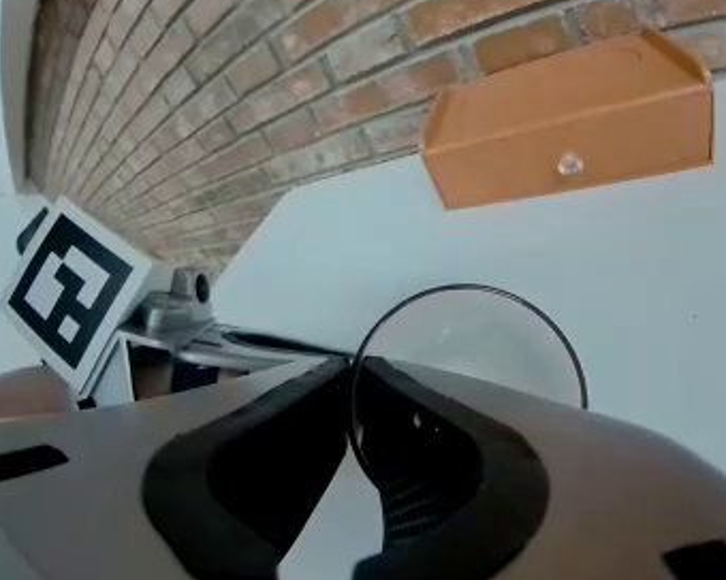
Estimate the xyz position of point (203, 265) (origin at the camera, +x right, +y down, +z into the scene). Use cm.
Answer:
(-58.1, -7.1, 111.6)

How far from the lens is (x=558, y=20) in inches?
8.78

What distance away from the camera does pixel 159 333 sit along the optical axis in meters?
0.125

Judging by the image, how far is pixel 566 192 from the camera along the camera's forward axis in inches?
9.52

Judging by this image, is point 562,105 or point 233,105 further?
point 233,105

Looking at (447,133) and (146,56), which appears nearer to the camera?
(447,133)

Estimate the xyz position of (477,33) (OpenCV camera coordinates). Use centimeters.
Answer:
(12.8, -26.7, 26.4)

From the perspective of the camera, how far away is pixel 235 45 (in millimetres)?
365

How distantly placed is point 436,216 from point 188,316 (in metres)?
0.247

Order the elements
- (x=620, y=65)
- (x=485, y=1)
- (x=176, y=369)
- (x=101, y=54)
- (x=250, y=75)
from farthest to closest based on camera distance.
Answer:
(x=101, y=54)
(x=250, y=75)
(x=485, y=1)
(x=620, y=65)
(x=176, y=369)

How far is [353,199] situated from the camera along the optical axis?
16.98 inches

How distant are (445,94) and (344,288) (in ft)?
0.805

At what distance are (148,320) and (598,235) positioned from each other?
281 mm

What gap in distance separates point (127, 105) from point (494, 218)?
81.2cm

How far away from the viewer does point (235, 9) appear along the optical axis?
31.6 cm

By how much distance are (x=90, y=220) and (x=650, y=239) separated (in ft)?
1.057

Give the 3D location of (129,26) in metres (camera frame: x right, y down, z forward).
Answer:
(-0.441, -0.458, 0.380)

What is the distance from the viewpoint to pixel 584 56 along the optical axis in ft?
0.742

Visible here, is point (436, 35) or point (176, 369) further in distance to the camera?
point (436, 35)

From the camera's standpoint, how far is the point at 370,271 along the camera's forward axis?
1.052 ft

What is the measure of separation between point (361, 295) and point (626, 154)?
254 millimetres

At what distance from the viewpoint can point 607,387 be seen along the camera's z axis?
15.6 cm

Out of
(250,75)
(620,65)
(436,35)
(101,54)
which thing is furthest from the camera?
(101,54)
